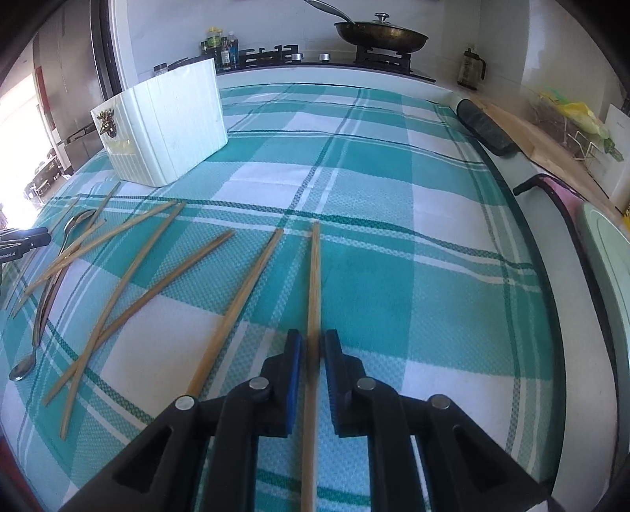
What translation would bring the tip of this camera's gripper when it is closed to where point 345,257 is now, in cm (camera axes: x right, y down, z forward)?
(2.2, -4.6, 2.9)

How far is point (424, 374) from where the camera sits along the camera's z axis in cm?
11.0

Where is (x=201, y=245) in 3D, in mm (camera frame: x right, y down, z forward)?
(-83, -21, 170)

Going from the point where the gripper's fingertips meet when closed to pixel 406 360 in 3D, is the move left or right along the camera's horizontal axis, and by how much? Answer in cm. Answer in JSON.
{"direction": "right", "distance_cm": 5.0}

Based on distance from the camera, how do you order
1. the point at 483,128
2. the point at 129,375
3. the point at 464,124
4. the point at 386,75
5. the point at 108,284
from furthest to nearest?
the point at 386,75 → the point at 464,124 → the point at 483,128 → the point at 108,284 → the point at 129,375

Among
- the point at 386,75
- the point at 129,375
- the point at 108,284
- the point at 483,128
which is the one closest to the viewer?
the point at 129,375

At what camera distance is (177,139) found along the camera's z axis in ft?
0.66

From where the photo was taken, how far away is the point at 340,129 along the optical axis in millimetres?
293

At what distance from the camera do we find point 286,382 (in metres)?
0.08

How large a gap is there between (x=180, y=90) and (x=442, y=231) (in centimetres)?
28.5

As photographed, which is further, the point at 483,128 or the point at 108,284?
the point at 483,128

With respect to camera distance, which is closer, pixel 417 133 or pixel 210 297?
pixel 210 297

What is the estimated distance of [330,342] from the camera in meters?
0.10

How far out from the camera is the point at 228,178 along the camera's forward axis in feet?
0.73

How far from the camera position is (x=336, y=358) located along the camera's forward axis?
3.58 inches

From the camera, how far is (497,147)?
0.672 ft

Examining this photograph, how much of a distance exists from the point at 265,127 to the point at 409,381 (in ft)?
1.17

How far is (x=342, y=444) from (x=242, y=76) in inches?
30.99

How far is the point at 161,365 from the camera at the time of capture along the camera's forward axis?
0.378 ft

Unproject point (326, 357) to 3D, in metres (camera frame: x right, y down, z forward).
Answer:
(0.006, 0.035, 0.095)

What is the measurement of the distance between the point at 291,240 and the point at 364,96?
46.8cm

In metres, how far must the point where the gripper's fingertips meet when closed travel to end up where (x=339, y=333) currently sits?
0.01

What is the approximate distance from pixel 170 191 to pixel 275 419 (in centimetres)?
24.7

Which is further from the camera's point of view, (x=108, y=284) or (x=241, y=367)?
(x=108, y=284)

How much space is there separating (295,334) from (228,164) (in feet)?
0.70

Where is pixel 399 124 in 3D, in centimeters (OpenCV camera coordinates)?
(14.2, -23.9, 31.9)

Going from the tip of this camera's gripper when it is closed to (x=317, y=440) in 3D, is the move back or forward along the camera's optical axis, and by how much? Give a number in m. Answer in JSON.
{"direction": "back", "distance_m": 0.034}
